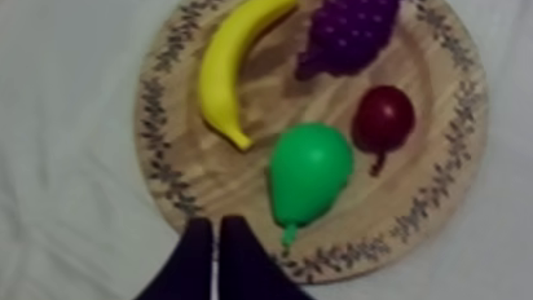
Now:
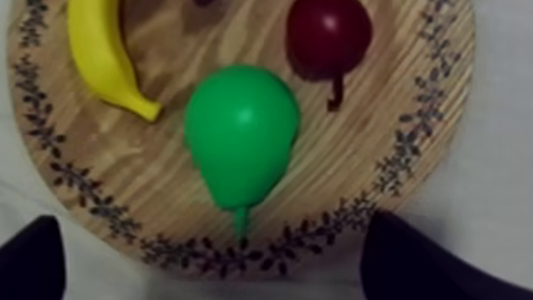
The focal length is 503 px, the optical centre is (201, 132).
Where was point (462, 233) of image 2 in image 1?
[446, 285]
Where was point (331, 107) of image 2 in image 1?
[373, 173]
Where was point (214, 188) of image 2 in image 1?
[280, 202]
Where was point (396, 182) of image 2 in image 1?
[406, 233]
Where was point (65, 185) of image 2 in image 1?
[159, 180]
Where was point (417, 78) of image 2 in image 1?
[437, 165]
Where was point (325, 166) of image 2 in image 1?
[358, 212]
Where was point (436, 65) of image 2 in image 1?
[453, 160]
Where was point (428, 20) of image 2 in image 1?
[455, 128]
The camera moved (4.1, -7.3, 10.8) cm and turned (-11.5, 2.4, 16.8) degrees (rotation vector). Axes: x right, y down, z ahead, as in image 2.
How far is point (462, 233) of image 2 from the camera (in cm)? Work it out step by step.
Match in image 1: (446, 285)
Lens distortion: too large to triangulate
Estimated depth: about 28.1 cm
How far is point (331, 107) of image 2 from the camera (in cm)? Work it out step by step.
Match in image 1: (373, 173)
Lens distortion: too large to triangulate
Estimated depth: about 30.4 cm
